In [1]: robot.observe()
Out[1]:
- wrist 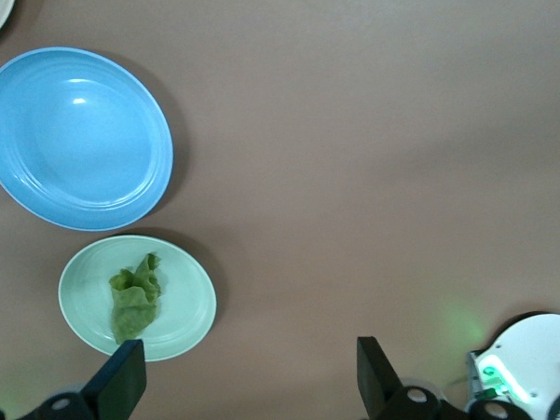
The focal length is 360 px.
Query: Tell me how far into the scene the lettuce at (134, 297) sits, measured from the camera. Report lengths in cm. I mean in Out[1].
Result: 44.6 centimetres
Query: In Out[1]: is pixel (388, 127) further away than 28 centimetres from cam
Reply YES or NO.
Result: YES
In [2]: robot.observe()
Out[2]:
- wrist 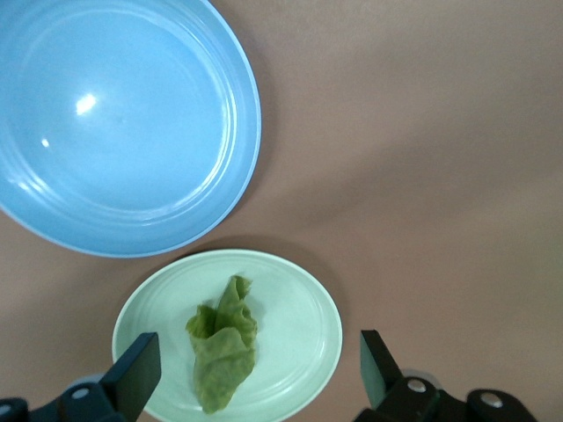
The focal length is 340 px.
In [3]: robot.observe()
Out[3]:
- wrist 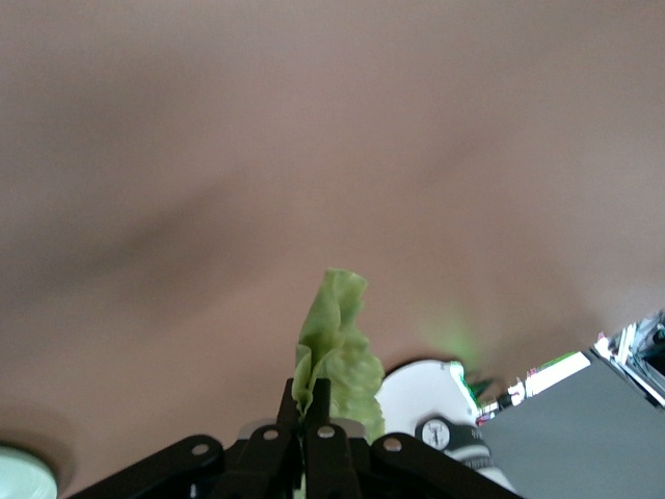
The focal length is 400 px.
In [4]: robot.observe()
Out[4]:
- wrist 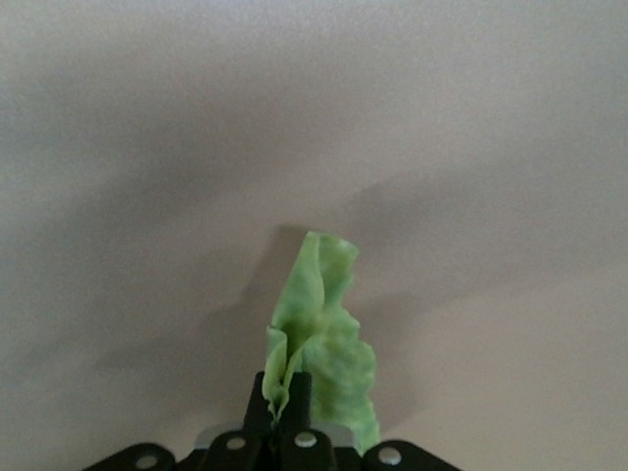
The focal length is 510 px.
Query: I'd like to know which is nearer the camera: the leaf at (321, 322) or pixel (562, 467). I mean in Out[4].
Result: the leaf at (321, 322)
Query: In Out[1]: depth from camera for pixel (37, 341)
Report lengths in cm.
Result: 50.1 centimetres
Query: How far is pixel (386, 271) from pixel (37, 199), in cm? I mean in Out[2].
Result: 29.2 centimetres
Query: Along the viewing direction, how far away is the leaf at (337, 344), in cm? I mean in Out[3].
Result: 15.9 centimetres
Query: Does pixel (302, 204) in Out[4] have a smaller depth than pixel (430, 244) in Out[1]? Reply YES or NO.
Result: YES
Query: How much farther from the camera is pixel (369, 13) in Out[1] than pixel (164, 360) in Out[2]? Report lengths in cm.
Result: 6.9 centimetres
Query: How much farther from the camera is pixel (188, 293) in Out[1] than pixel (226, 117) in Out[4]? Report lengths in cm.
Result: 32.8 centimetres
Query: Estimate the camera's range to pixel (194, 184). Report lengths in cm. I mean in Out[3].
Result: 37.4 centimetres
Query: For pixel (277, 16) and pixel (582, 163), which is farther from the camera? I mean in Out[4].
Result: pixel (582, 163)
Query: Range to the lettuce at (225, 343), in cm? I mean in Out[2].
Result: 28.1 centimetres
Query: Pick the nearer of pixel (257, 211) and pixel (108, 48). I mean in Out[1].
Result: pixel (108, 48)
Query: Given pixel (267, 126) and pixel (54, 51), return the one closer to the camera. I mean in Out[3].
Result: pixel (54, 51)
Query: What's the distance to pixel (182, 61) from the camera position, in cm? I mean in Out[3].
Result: 31.7 centimetres
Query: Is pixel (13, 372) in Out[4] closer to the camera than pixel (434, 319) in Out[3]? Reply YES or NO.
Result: YES
